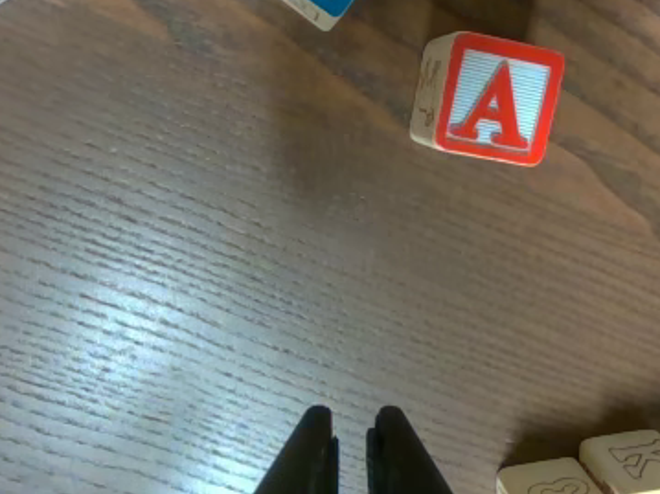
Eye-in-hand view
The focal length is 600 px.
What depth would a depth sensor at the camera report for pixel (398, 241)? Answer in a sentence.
Seen from the camera, pixel (398, 241) lies at a depth of 18 cm.
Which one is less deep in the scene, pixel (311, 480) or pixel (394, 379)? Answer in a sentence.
Checking pixel (311, 480) against pixel (394, 379), the one with less depth is pixel (311, 480).
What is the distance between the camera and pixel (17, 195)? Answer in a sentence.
The distance between the lens and pixel (17, 195) is 17 cm.
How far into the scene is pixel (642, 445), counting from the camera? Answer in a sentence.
In this image, the depth of pixel (642, 445) is roughly 20 cm.
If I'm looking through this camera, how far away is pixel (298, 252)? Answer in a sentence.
In this image, the depth of pixel (298, 252) is roughly 18 cm.
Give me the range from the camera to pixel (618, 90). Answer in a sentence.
Pixel (618, 90) is at a depth of 18 cm.
